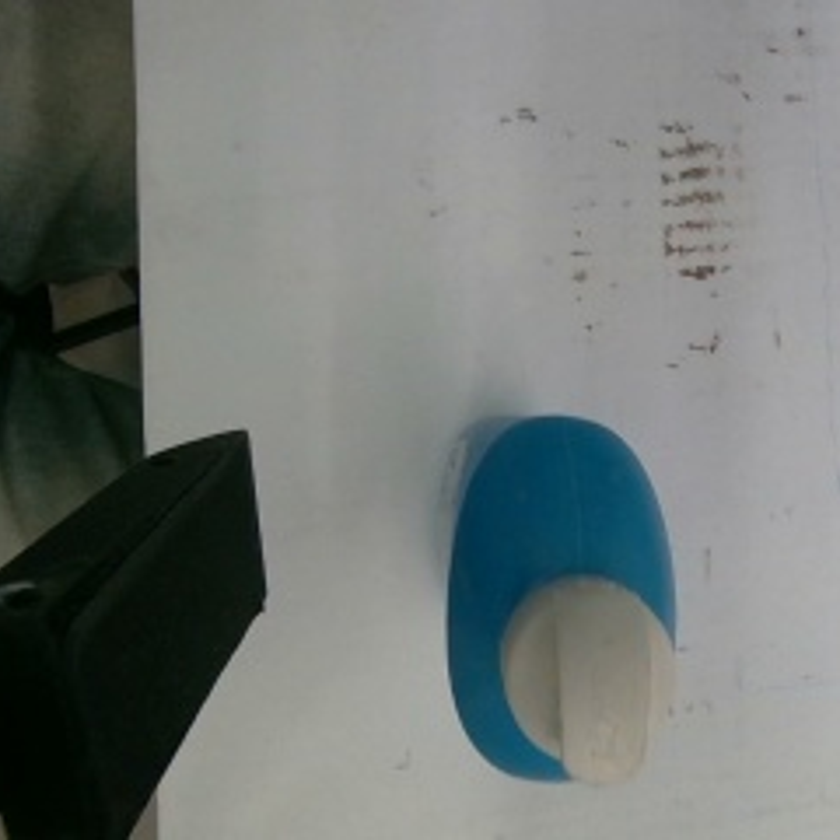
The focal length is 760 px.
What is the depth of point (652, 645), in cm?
14.4
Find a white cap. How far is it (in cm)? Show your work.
Location: (586, 645)
Edge pixels: (521, 605), (650, 734)
Size in pixels = √((650 - 521)² + (734 - 605)²) = 182 px
True size ≈ 3.3 cm
Distance from the camera = focal length · true size / size in pixels = 760 · 3.3 / 182 = 13.8 cm
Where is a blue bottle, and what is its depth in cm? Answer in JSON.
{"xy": [561, 565], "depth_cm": 15.5}
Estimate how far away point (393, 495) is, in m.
0.326
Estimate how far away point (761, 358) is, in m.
0.348
